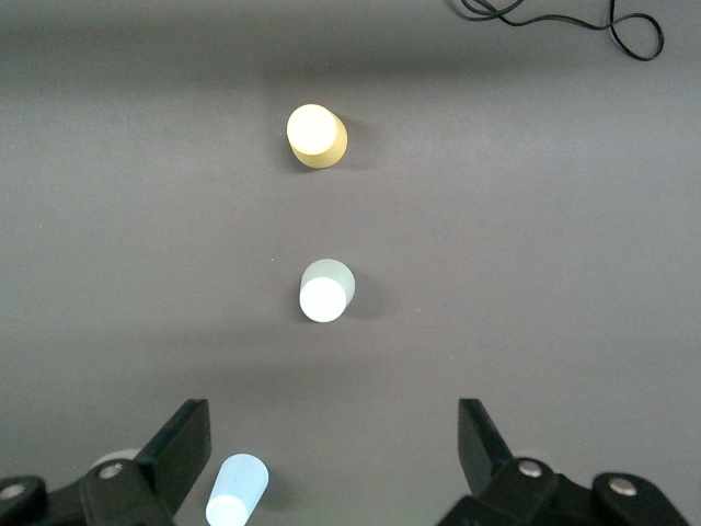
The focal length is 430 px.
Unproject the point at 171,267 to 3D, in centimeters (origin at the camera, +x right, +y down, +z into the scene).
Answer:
(-25.8, 0.5, 59.9)

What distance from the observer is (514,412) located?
622 millimetres

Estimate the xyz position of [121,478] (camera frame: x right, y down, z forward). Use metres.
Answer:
(-0.057, 0.052, 0.102)

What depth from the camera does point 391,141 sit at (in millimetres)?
568

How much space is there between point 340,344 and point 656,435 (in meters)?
0.490

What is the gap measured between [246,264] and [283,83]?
24.9 centimetres

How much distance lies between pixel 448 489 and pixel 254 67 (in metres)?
0.669

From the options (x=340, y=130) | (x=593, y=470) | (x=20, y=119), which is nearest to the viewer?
(x=340, y=130)

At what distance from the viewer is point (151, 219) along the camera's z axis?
589 mm

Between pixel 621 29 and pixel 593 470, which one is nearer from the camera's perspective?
pixel 621 29

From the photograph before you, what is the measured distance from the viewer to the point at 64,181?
58.3cm

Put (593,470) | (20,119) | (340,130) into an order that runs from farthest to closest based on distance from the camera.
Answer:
(593,470) > (20,119) > (340,130)

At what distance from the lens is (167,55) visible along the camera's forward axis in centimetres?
55.5

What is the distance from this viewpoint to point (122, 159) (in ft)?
1.894

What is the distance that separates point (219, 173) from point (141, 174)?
0.108 metres

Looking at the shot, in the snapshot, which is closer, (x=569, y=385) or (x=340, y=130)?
(x=340, y=130)

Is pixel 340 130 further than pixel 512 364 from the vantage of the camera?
No

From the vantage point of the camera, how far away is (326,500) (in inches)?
25.60

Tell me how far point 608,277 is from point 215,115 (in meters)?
0.585

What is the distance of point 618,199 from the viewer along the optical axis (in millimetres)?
573

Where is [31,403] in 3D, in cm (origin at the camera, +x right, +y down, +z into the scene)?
(-48.7, 21.1, 63.5)

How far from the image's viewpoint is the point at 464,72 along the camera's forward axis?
21.76 inches

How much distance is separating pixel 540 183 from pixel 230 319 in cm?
47.1
